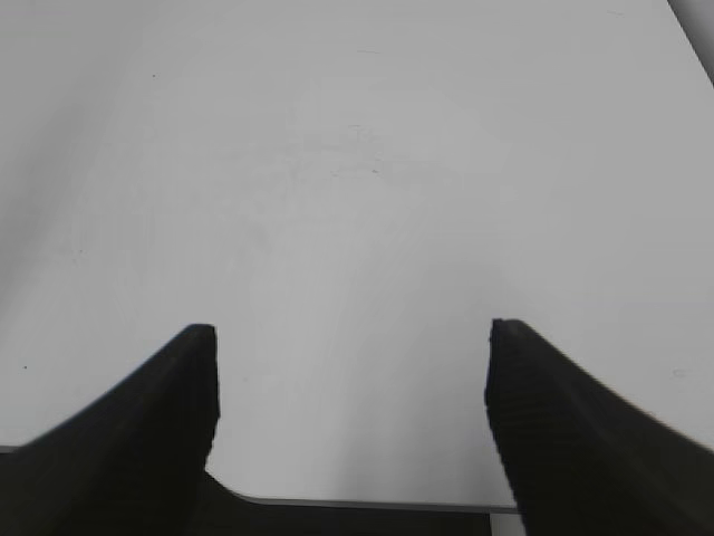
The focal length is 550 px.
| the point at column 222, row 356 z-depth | 374 mm |
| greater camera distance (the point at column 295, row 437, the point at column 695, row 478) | the point at column 295, row 437 |
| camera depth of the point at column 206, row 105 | 535 mm |
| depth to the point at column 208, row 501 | 323 mm |
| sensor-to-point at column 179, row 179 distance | 478 mm |
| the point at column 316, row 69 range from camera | 561 mm |
